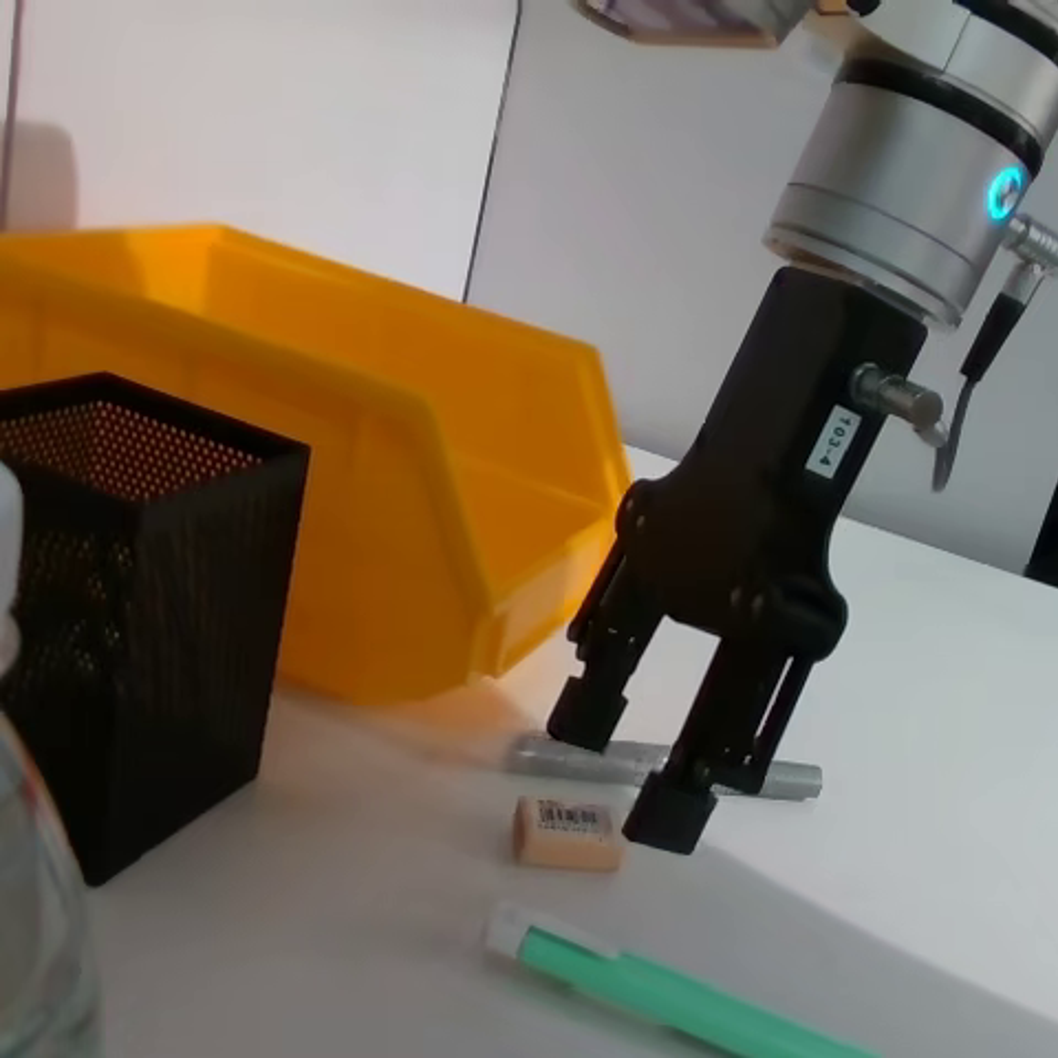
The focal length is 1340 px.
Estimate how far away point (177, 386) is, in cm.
44.9
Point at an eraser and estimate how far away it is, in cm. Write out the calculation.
Pixel: (569, 829)
Opposite edges: (565, 868), (571, 802)
Size in pixels = sqrt((571 - 565)^2 + (868 - 802)^2) = 66 px
True size: about 2.1 cm
Depth = focal length * true size / size in pixels = 1340 * 2.1 / 66 = 42.6 cm
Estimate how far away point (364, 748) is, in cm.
45.0
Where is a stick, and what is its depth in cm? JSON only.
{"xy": [662, 997], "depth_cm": 35.1}
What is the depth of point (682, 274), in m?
0.86
